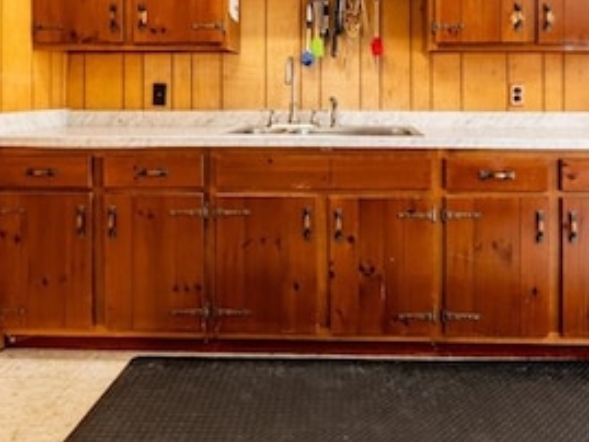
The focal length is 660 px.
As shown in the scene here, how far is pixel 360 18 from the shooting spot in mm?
3215

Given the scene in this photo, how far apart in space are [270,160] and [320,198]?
0.26m

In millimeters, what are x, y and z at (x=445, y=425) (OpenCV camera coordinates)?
(518, 670, 2322)

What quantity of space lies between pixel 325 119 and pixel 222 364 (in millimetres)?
1246

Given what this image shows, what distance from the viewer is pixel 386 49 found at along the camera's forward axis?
3.24 meters

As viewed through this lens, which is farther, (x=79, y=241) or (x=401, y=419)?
(x=79, y=241)

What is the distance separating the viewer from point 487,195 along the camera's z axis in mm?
2684

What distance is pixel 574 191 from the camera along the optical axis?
2623 mm

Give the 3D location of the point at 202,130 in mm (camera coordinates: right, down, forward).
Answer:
(-443, -464, 3311)

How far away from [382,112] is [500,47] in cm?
67

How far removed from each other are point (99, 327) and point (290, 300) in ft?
2.65

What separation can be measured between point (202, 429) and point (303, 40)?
6.13 ft

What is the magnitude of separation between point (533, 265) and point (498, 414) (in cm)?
64

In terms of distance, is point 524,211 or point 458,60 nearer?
point 524,211

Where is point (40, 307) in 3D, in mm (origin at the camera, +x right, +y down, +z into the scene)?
(-1045, 335, 2997)

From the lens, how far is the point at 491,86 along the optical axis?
320 cm

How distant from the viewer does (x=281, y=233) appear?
282cm

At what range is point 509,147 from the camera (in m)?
2.63

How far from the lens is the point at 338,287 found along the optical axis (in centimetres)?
282

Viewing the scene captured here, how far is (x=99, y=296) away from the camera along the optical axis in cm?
296

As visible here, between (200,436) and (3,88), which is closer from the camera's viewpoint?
(200,436)
